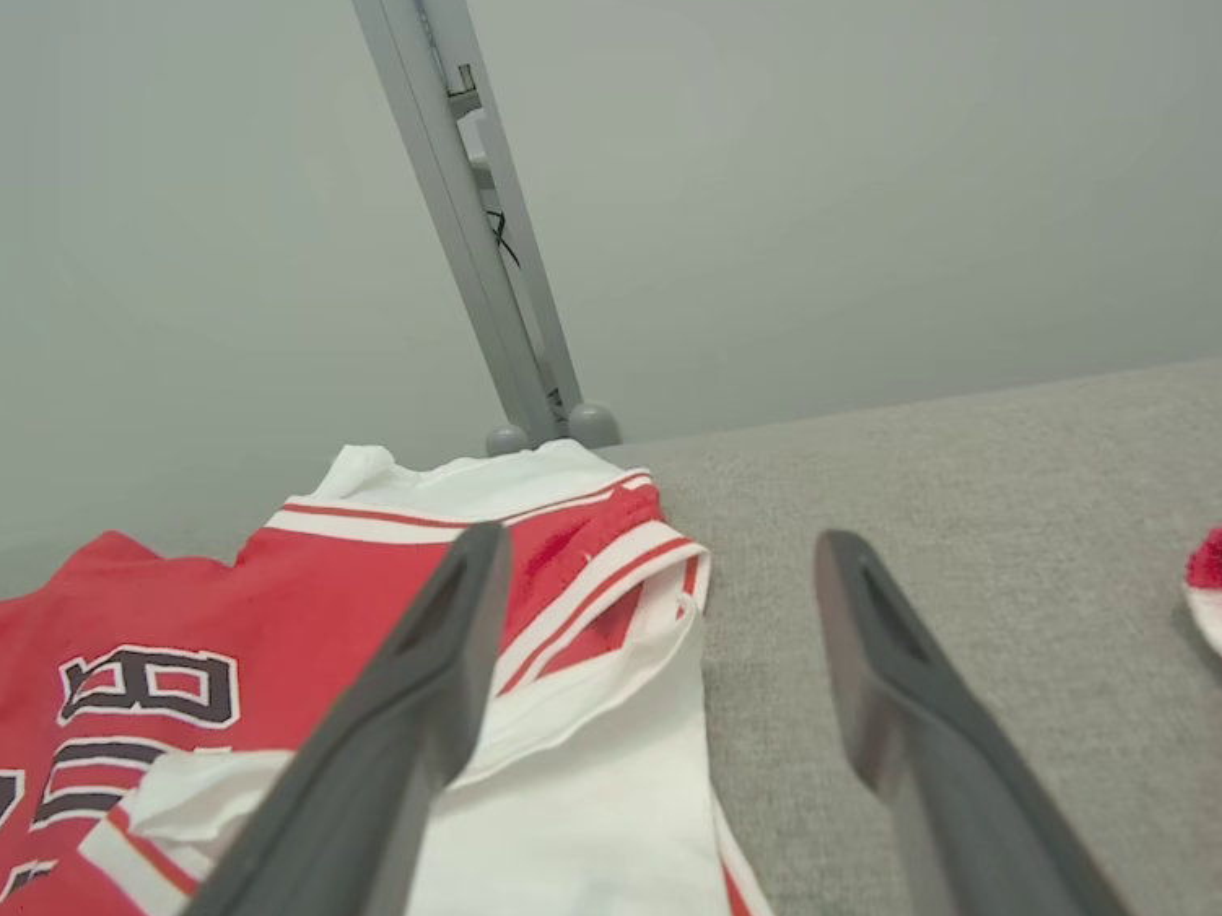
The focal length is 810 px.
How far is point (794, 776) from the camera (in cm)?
18.3
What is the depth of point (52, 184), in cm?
58.6
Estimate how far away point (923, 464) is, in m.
0.29
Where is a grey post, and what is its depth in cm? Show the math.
Pixel: (464, 191)
Edge pixels: (427, 203), (514, 173)
Span in pixels = √((514 - 427)² + (203 - 173)²) = 92 px
Real span ≈ 6.7 cm
Depth = focal length · real span / span in pixels = 810 · 6.7 / 92 = 59.0 cm
